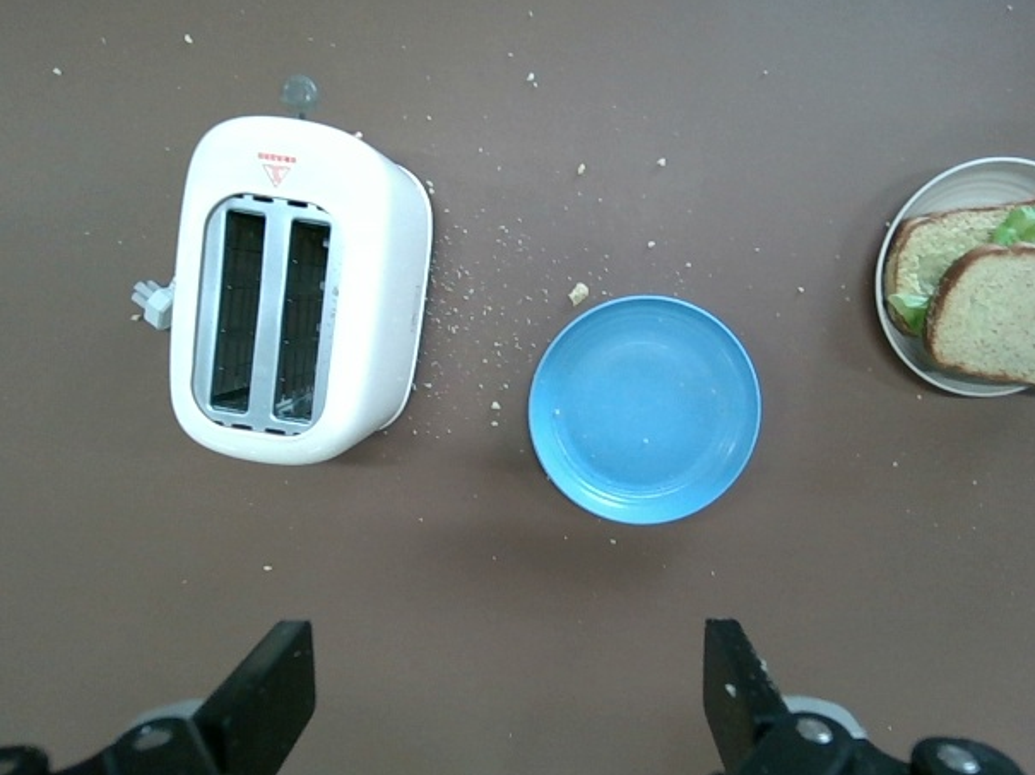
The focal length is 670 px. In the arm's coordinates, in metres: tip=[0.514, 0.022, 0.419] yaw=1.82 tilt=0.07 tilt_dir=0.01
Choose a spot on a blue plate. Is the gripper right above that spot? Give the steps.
Blue plate: pixel (644, 402)
Going straight down, the gripper lands at: (550, 381)
Gap right in the image ≈ 0.081 m
Gap up in the image ≈ -0.023 m
Image right, in the arm's axes = (cos(yaw), sin(yaw)) = (cos(1.82), sin(1.82)) = (-0.247, 0.969)
Image up, in the arm's axes = (-sin(yaw), cos(yaw)) = (-0.969, -0.247)
Move = gap right × image right + gap up × image up = 0.081 × (-0.247, 0.969) + (-0.023) × (-0.969, -0.247) = (0.002, 0.084) m
Target = tip + move = (0.514, 0.022) + (0.002, 0.084) = (0.516, 0.106) m
Distance to move = √(0.002² + 0.084²) = 0.084 m
Lined up (within 0.02 m)? 0.084 ≥ 0.02, so no
